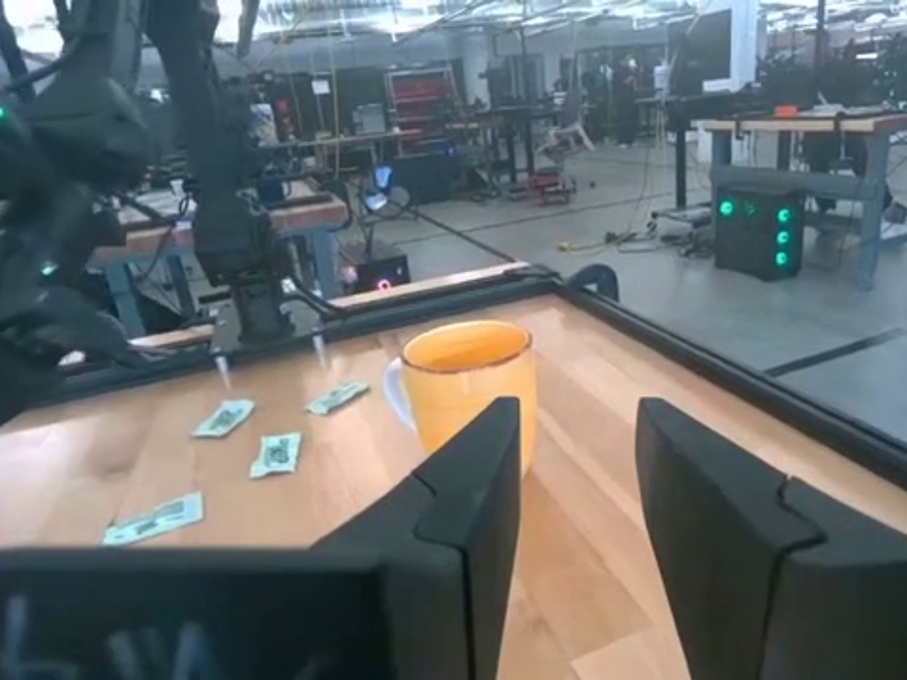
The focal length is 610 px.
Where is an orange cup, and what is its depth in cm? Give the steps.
Pixel: (469, 388)
Endpoints: (401, 398), (535, 398)
Size in pixels = 535 - 401 = 134 px
Real size ≈ 8.9 cm
Distance = focal length * real size / size in pixels = 610 * 8.9 / 134 = 40.5 cm
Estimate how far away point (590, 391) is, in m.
0.555
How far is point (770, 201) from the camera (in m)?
3.395
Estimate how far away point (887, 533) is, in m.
0.061
